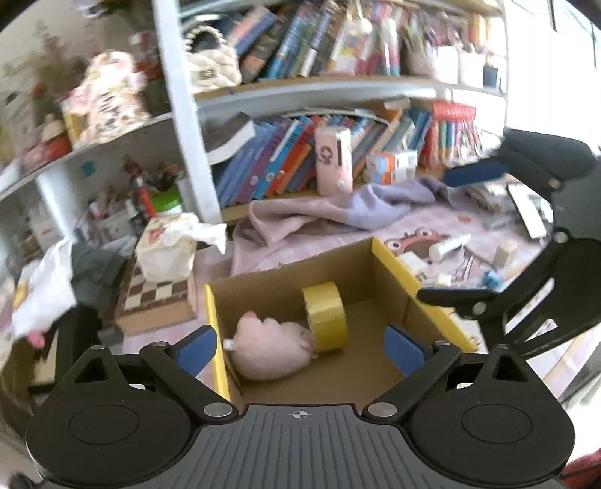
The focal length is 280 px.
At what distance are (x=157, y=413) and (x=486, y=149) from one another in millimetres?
1077

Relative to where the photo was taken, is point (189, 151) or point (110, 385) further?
point (189, 151)

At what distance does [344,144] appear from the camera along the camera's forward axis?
57.0cm

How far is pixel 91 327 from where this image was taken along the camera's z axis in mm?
443

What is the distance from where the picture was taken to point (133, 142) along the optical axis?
64.5 centimetres

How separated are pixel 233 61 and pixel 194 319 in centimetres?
48.3

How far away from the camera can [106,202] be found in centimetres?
62.6

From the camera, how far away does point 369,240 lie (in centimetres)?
37.2

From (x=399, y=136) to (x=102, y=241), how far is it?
0.878 metres

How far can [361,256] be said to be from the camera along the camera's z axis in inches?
14.92

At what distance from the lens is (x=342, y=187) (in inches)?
24.73

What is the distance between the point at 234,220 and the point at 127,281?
0.896 feet

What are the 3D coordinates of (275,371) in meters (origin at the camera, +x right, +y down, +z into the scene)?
(-0.032, 0.134, 0.318)

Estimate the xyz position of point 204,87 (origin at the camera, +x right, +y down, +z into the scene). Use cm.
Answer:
(-18.5, -32.8, 43.7)

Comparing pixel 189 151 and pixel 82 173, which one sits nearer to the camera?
pixel 189 151

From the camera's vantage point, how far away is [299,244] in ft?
1.907

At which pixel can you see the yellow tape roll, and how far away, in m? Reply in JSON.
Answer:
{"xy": [326, 318], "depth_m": 0.327}

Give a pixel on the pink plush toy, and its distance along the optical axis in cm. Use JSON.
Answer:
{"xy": [271, 352], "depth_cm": 31.5}

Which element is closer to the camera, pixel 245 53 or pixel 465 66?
pixel 245 53
